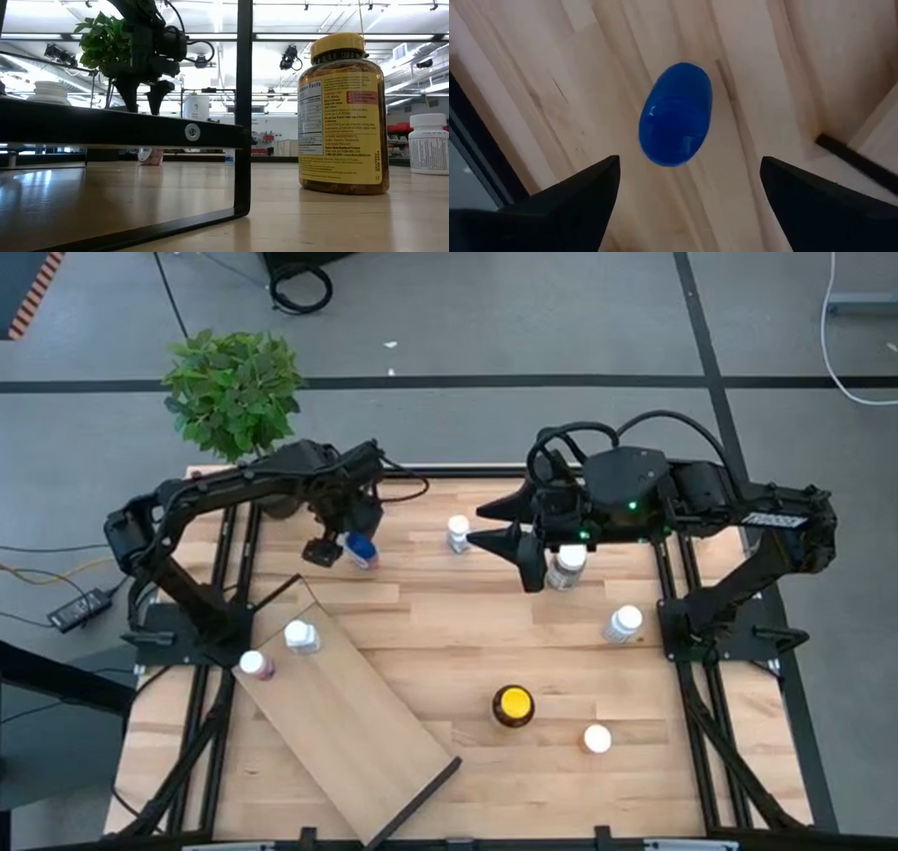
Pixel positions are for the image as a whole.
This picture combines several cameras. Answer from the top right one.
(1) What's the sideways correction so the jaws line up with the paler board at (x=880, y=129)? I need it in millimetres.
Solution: 142 millimetres right
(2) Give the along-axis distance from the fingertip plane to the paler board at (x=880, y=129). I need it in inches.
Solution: 2.4 inches
